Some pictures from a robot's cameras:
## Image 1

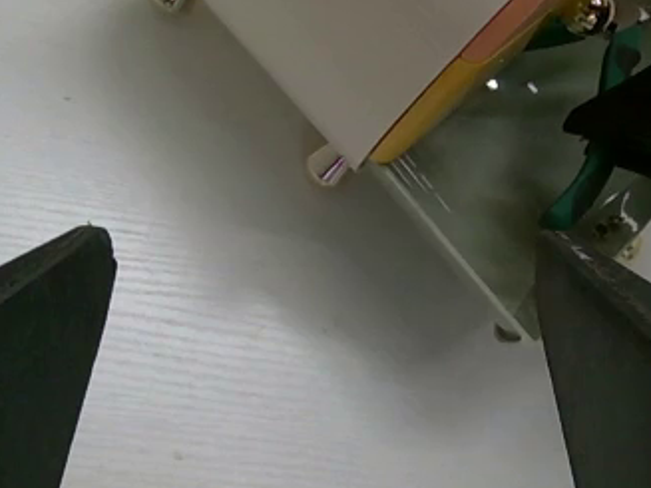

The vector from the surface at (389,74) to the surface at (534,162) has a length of 171 mm.
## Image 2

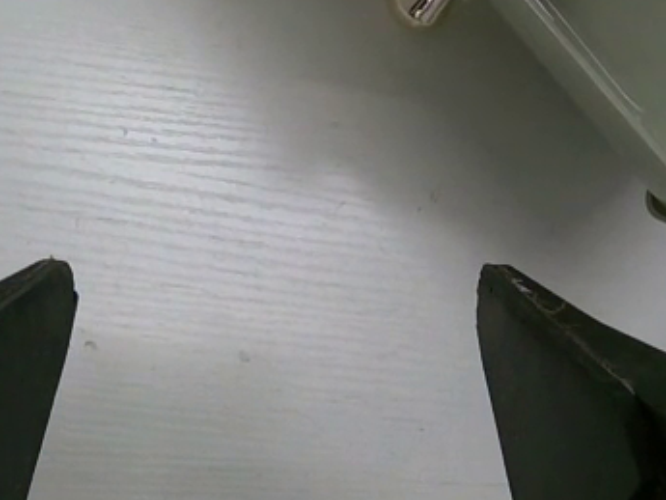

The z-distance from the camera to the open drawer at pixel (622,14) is 310 mm.
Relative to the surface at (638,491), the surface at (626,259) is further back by 241 mm.
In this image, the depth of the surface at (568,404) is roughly 102 mm.
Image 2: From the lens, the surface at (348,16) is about 305 mm away.
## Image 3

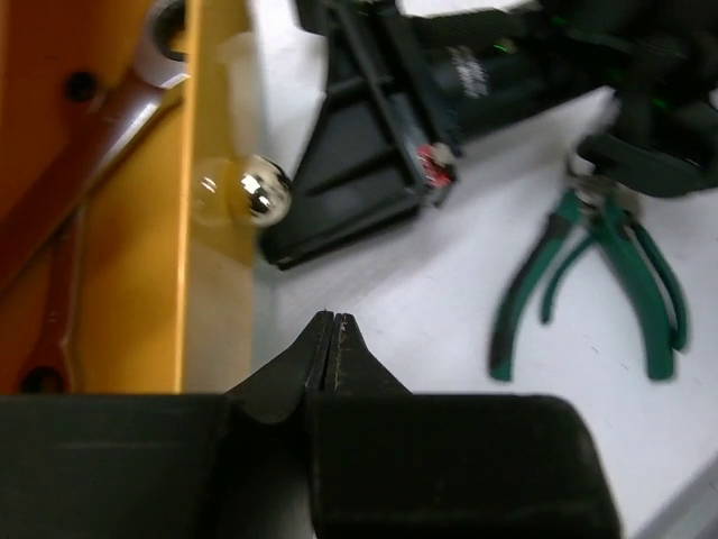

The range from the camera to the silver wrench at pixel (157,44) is 175 mm.
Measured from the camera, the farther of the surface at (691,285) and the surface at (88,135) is the surface at (691,285).
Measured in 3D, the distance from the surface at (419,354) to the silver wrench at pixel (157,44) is 213 mm.
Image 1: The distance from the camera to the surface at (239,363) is 374 mm.
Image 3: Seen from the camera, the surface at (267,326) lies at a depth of 274 mm.
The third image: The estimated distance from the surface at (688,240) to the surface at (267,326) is 288 mm.
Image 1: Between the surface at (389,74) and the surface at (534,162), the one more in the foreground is the surface at (389,74).
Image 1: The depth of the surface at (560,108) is 414 mm.
